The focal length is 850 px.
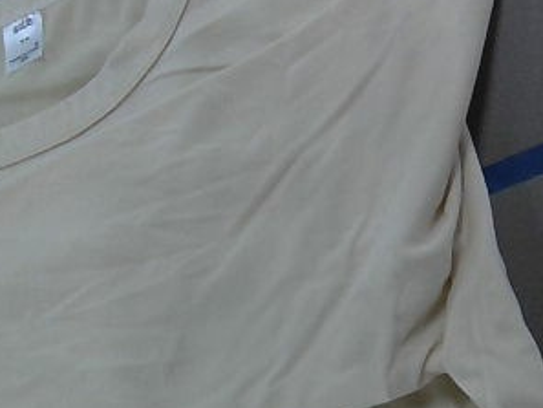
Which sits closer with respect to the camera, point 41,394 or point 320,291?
point 320,291

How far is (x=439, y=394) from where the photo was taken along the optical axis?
0.891 feet

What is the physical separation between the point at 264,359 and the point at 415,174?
0.084 meters

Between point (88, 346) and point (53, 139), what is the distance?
0.091 metres

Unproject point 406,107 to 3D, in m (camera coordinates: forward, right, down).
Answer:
(0.292, 0.047, -0.034)

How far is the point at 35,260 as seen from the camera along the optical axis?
35.5 cm

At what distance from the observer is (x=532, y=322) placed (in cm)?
26.5

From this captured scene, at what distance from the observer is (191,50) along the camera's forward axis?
34.8cm

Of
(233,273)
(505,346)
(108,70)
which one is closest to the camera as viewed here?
(505,346)

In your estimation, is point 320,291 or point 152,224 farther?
point 152,224

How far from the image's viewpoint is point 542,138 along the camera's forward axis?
10.93 inches

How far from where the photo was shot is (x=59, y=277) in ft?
1.139

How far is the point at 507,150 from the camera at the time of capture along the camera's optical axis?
283 mm

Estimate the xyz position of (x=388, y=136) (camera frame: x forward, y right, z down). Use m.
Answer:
(0.295, 0.041, -0.024)

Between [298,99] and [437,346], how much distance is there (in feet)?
0.355

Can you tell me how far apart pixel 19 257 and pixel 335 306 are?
0.140m

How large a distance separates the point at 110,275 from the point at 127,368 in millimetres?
37

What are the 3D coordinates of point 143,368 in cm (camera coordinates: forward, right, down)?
(32.0, -4.6, 6.1)

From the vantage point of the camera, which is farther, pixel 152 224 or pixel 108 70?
pixel 108 70

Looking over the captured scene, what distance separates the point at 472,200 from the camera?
273mm

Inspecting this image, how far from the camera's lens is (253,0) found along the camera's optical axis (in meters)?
0.341

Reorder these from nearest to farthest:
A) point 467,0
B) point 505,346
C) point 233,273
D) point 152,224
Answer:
point 505,346 < point 467,0 < point 233,273 < point 152,224

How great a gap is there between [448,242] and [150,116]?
0.457 feet
